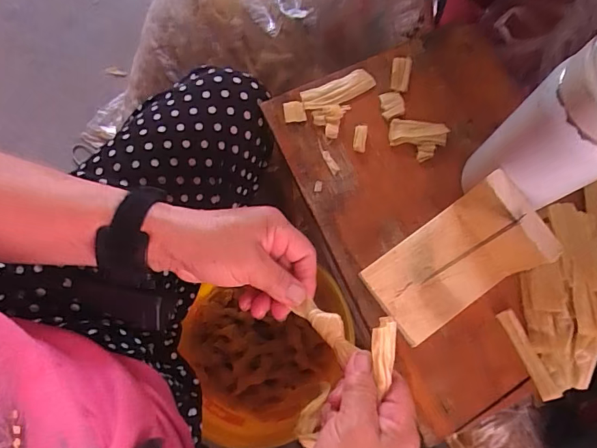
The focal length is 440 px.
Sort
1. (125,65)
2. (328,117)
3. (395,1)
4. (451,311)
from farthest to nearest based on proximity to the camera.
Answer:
(125,65) → (395,1) → (328,117) → (451,311)

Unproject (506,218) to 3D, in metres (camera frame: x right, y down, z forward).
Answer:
(0.160, -0.004, 0.339)

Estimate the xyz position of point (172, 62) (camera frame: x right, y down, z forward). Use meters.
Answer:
(-0.192, -0.247, 0.672)

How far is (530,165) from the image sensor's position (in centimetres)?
31.4

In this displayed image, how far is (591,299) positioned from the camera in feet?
1.209

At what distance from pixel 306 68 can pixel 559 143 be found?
0.420 m

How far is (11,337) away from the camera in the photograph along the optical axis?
0.248 m

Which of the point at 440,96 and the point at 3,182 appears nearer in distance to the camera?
the point at 3,182

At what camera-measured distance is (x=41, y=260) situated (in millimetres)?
326

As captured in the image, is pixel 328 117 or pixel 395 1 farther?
pixel 395 1

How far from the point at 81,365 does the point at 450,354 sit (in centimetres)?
29.1

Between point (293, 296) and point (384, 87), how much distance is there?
9.37 inches

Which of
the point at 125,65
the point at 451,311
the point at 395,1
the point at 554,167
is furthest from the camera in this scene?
the point at 125,65

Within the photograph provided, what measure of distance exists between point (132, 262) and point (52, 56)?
776 mm

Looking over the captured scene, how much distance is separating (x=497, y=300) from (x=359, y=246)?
0.129 metres

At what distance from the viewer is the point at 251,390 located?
2.151ft

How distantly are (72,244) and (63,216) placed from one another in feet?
0.066

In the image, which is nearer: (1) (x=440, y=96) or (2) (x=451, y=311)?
(2) (x=451, y=311)

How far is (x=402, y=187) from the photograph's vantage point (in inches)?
16.47

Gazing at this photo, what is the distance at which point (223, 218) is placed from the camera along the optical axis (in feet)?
1.050

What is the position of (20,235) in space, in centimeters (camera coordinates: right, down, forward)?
(-19.3, 0.8, 30.5)

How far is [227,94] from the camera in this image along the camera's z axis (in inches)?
16.94

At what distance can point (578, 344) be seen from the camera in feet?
1.215
